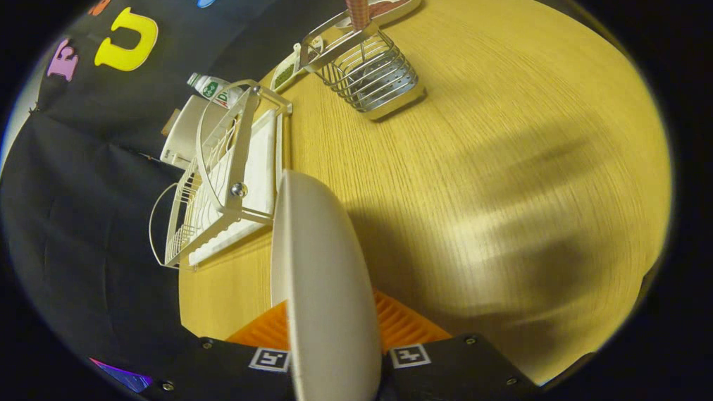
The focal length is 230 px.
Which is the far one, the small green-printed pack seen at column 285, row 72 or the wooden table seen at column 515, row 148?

small green-printed pack

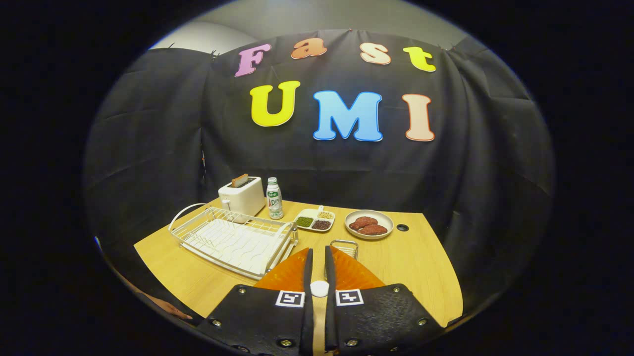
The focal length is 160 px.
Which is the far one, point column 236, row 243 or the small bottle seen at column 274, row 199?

small bottle seen at column 274, row 199

